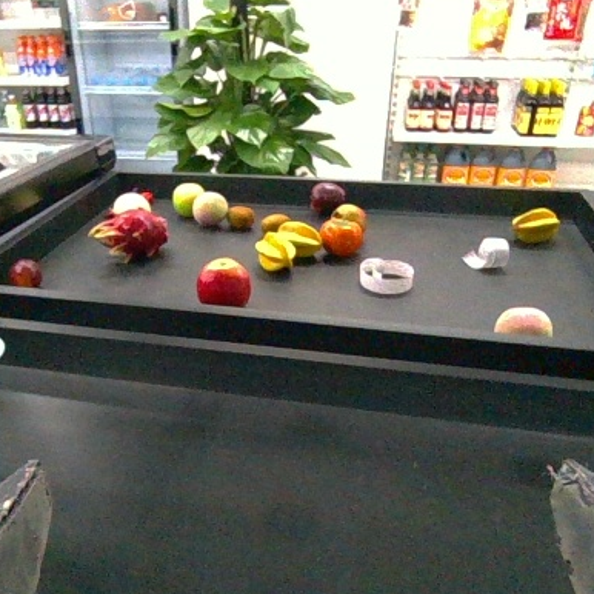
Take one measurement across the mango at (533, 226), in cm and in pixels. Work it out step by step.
True span ≈ 9.7 cm
Edge pixels: (511, 226), (559, 226)
Span in the image = 559 - 511 = 48 px
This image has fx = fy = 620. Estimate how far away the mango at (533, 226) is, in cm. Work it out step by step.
Distance from the camera = focal length * true span / span in the image = 620 * 9.7 / 48 = 125.3 cm
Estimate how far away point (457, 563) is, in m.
0.604
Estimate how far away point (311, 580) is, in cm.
59.3
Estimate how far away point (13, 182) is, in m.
1.289
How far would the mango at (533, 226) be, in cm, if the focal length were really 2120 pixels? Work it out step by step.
Distance from the camera = focal length * true span / span in the image = 2120 * 9.7 / 48 = 428.4 cm
